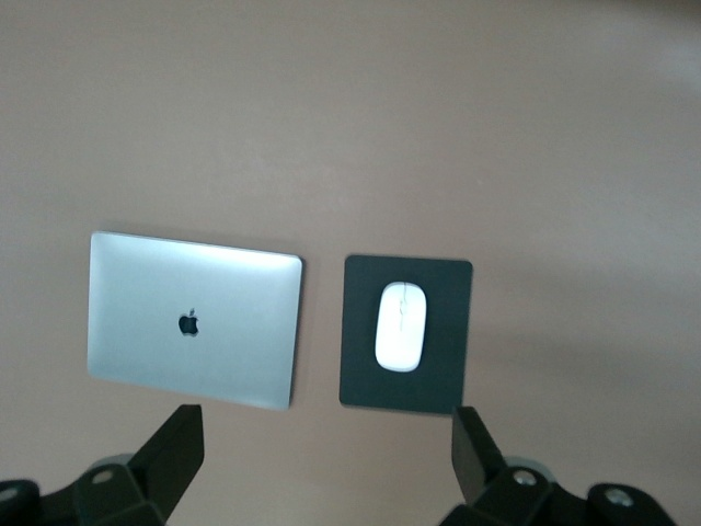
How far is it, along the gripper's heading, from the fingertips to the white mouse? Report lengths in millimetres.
about 367 millimetres
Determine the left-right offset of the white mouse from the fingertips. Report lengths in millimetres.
right 70 millimetres
